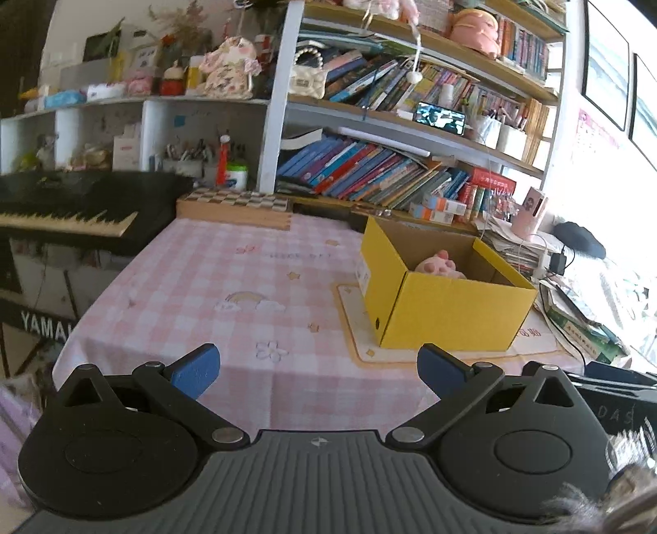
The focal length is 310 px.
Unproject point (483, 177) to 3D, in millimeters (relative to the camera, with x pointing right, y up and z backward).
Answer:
(587, 340, -936)

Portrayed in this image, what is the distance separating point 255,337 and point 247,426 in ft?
0.436

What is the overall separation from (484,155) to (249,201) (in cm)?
85.3

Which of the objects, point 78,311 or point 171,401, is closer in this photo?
point 171,401

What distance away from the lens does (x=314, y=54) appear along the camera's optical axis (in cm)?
68.3

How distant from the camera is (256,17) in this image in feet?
2.420

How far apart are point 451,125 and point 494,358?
2.263 ft

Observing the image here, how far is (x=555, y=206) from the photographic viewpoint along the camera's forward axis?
3.929 ft

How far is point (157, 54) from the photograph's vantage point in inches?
29.40

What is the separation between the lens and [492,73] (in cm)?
74.0

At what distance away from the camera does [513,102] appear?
0.783m

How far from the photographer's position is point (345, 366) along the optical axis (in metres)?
0.358

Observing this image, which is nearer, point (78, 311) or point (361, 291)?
point (361, 291)

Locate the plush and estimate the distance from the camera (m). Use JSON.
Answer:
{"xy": [439, 265], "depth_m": 0.520}

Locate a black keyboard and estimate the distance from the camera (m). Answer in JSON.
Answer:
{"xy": [74, 206], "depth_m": 0.600}

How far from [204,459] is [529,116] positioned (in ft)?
3.974

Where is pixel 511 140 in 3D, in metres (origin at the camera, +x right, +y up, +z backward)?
(0.622, 0.424, -0.772)

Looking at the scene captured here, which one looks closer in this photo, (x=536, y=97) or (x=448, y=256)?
(x=448, y=256)

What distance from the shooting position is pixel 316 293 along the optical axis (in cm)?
49.8
